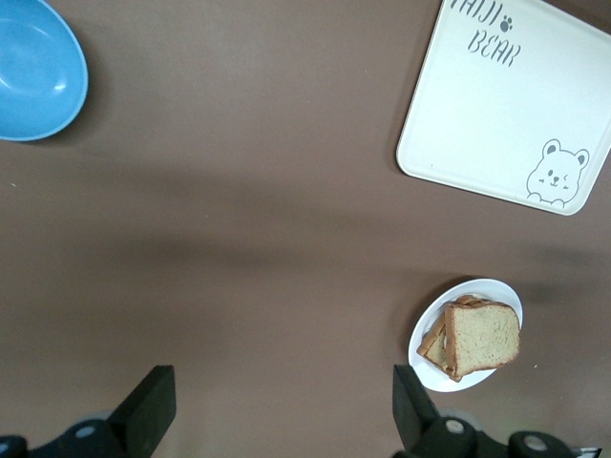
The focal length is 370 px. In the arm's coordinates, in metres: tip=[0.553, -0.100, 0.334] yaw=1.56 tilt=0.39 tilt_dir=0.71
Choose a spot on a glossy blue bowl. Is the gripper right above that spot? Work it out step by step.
Glossy blue bowl: pixel (43, 66)
Spot straight below the gripper: (230, 189)
Error right in the picture: about -0.172 m
Error up in the picture: about 0.142 m
Picture right, in the arm's axes = (cos(yaw), sin(yaw)) = (cos(1.56), sin(1.56)) = (0.011, 1.000)
Picture up, in the arm's axes = (-sin(yaw), cos(yaw)) = (-1.000, 0.011)
Move = error right * picture right + error up * picture up = -0.172 * (0.011, 1.000) + 0.142 * (-1.000, 0.011) = (-0.144, -0.170) m
Target = tip + move = (0.553, -0.100) + (-0.144, -0.170) = (0.409, -0.270) m
Distance to move = sqrt((-0.144)^2 + (-0.170)^2) = 0.223 m
Lined up (within 0.02 m)? 0.223 >= 0.02, so no
